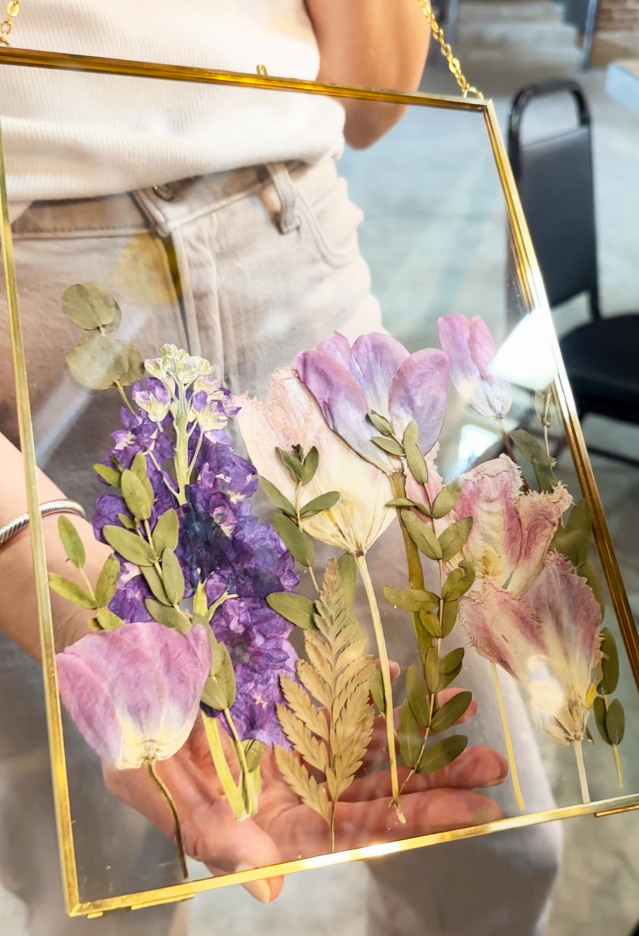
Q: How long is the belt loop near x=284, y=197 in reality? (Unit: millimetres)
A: 52 mm.
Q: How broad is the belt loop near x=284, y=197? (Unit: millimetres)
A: 14 mm.
